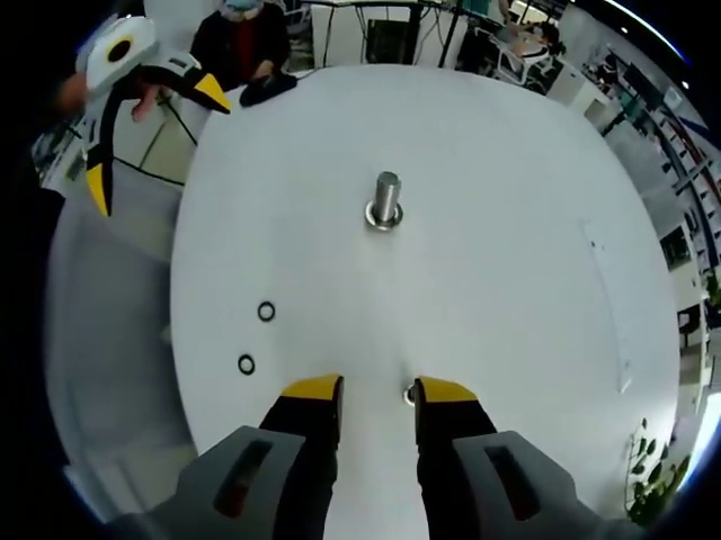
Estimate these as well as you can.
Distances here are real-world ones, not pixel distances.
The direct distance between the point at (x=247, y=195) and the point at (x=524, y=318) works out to 33.3 cm.
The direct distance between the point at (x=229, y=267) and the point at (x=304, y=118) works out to 23.6 cm.
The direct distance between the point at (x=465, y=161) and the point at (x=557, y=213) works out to 16.0 cm.
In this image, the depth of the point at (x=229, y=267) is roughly 21.0 cm.
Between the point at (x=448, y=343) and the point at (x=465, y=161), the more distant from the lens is the point at (x=465, y=161).
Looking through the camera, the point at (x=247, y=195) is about 23.7 cm away.
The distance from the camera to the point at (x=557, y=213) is 26.2 cm.
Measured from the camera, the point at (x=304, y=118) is 28.4 cm away.
